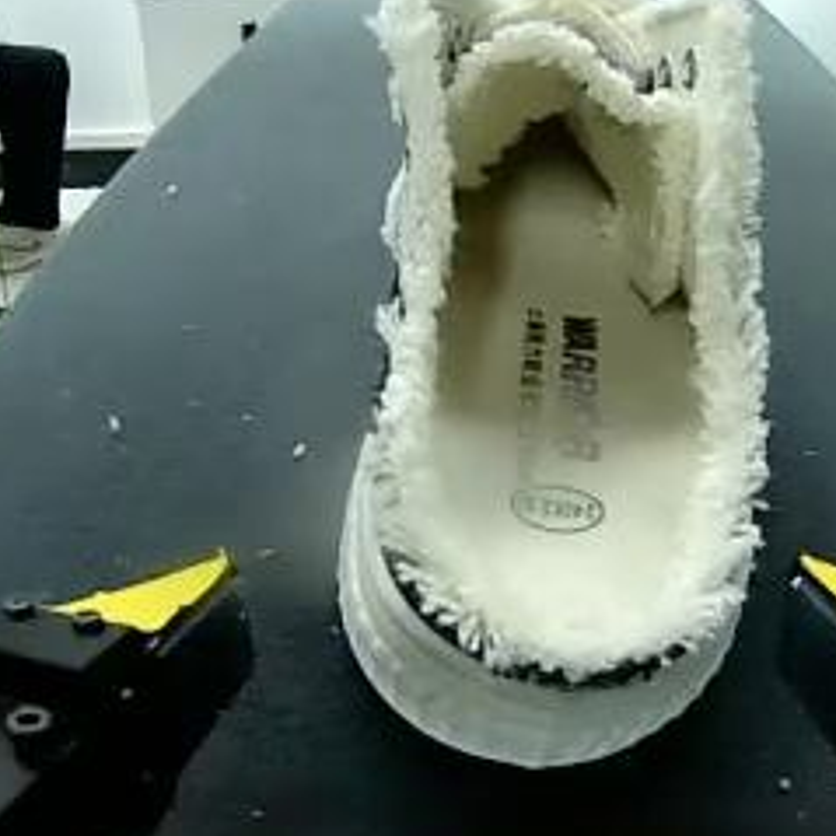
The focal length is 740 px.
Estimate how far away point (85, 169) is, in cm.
168.6
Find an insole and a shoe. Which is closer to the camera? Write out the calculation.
Insole: at (568, 400), depth ≈ 16.0 cm
Shoe: at (543, 547), depth ≈ 12.9 cm
Compare the depths: 12.9 < 16.0
Closer to the camera: shoe
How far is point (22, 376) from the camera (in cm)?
17.8
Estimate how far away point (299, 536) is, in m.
0.151
